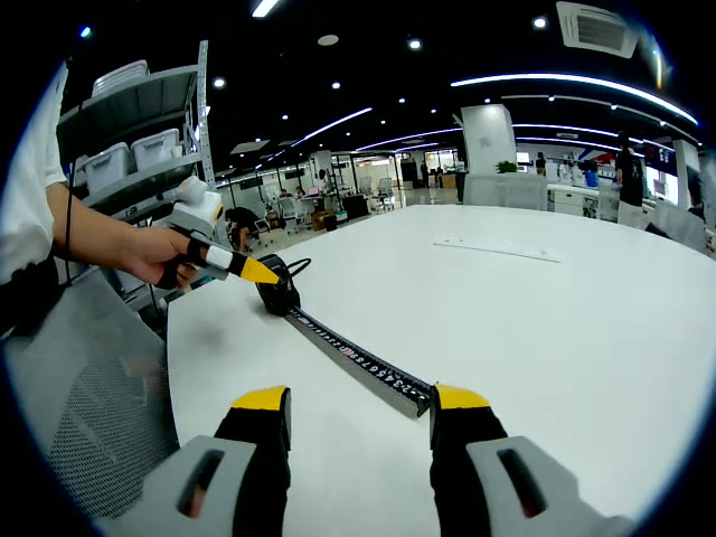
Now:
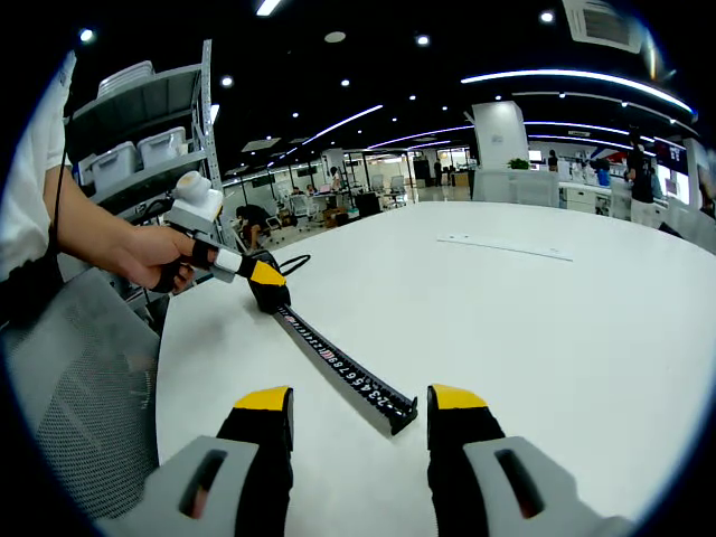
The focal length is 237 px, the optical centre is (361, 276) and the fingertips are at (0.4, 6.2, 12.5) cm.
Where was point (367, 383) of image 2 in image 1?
[389, 374]
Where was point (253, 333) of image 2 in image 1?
[264, 334]
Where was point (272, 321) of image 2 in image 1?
[283, 322]
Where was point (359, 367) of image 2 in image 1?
[380, 361]
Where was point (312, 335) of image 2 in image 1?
[329, 334]
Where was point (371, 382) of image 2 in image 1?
[394, 372]
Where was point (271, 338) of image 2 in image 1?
[284, 338]
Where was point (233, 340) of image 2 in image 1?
[245, 341]
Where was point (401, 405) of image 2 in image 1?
[423, 390]
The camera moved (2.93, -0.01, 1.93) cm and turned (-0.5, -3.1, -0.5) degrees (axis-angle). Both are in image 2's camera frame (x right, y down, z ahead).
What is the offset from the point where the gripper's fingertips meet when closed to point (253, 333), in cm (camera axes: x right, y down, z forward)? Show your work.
Match in image 1: (264, 334)
Lens distortion: too large to triangulate
Depth by eye ≈ 28.2 cm
Right of the camera ≈ -14.2 cm
Down from the camera ≈ 7.5 cm
Offset = (right, down, depth) − fingertips = (-14.2, 7.5, 28.2) − (0.4, 6.2, 12.5) = (-14.6, 1.3, 15.7) cm
Is that point where the fingertips would close? no
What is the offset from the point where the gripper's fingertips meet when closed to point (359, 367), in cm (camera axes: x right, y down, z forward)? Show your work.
Match in image 1: (380, 361)
Lens distortion: small
Without the rotation = (380, 361) rotated by (0.5, 3.1, 0.5) degrees = (392, 359)
Shift in x = 392 − 359 = 33 px
Pixels from centre = 392 − 361 = 31 px
Depth = (focal length × move right − pixels from centre × move ahead) / shift = (237 × 2.93 − 31 × 1.93) / 33 = (694.41 − 59.83) / 33 = 634.58 / 33 = 19.2 cm
Right of the camera ≈ -0.2 cm
Down from the camera ≈ 7.7 cm
Offset = (right, down, depth) − fingertips = (-0.2, 7.7, 19.2) − (0.4, 6.2, 12.5) = (-0.6, 1.5, 6.7) cm
Is that point where the fingertips would close? no
